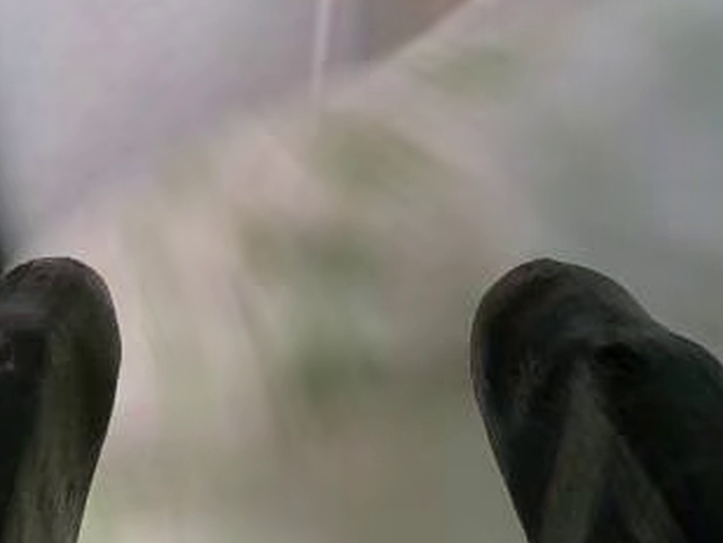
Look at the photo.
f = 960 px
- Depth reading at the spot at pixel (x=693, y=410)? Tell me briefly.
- I'd estimate 7.4 centimeters.
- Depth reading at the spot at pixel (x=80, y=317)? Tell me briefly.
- I'd estimate 8.6 centimeters.
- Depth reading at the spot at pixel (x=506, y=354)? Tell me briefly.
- I'd estimate 9.6 centimeters.
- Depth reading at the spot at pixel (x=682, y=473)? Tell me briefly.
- I'd estimate 6.9 centimeters.
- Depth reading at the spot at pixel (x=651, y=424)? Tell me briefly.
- I'd estimate 7.3 centimeters.
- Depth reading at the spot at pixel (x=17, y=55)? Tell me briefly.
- I'd estimate 69.5 centimeters.
